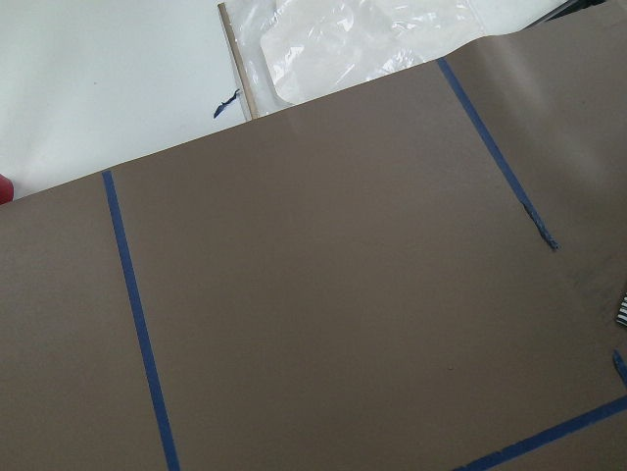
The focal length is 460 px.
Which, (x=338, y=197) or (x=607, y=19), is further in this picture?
(x=607, y=19)

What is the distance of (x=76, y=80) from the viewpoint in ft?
2.202

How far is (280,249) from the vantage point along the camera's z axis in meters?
0.463

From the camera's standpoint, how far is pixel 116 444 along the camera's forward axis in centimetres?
40.7

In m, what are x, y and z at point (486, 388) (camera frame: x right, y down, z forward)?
(0.154, 0.134, 0.408)

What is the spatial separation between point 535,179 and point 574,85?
0.436 ft

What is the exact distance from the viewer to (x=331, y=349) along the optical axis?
0.426 meters

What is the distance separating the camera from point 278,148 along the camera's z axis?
0.504 metres

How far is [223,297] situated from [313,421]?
144mm

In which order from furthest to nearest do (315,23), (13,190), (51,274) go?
(315,23) > (13,190) > (51,274)

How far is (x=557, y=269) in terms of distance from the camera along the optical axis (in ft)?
1.451

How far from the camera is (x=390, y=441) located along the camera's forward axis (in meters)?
0.397

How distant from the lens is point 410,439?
397 mm

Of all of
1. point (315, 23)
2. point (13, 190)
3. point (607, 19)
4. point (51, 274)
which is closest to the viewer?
point (51, 274)

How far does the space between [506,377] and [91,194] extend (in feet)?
1.503

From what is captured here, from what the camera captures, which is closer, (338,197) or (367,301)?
(367,301)

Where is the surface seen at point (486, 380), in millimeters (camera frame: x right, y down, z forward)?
(155, 128, 410)

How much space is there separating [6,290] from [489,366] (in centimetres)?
47.9

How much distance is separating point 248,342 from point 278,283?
0.064 meters

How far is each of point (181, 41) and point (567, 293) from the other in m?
0.617

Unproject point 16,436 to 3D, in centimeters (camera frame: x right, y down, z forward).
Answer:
(-27.2, 18.0, 41.2)

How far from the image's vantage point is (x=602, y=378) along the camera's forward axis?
1.332 ft

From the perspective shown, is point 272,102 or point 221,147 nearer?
point 221,147
